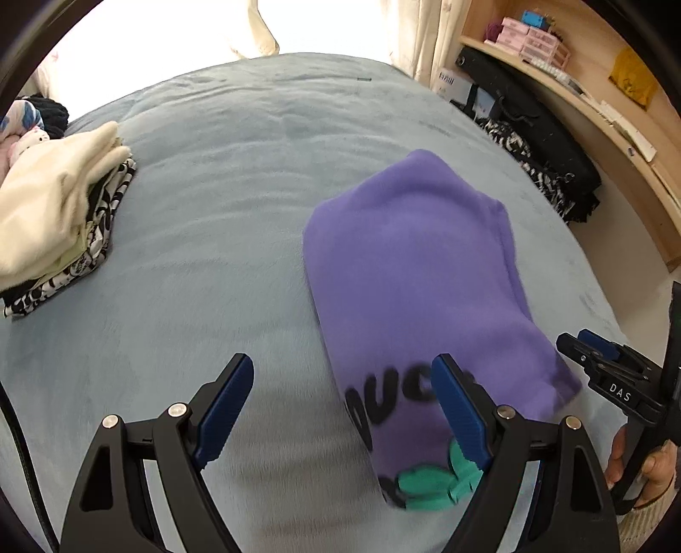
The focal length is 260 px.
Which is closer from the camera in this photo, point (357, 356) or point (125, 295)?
point (357, 356)

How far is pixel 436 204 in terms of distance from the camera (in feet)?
0.693

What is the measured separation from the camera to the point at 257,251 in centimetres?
27.7

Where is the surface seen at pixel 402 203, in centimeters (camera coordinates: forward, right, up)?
(20.9, 5.2, 7.2)

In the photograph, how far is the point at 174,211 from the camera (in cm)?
29.8

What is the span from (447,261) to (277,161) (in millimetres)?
312

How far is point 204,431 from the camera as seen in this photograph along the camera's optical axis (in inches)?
2.52

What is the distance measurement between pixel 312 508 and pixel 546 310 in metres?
0.373

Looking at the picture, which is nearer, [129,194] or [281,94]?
[129,194]

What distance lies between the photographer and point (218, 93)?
0.478 m

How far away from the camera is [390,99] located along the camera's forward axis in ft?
1.739

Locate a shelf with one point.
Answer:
(593,115)

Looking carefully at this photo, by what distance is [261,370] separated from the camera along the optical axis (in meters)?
0.217

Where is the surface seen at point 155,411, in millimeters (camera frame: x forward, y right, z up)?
(177, -170, -113)

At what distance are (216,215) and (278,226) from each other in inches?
3.43

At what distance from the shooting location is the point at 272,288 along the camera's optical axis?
25.9 centimetres

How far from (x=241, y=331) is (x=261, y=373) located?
0.045 m

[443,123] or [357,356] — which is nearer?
[357,356]
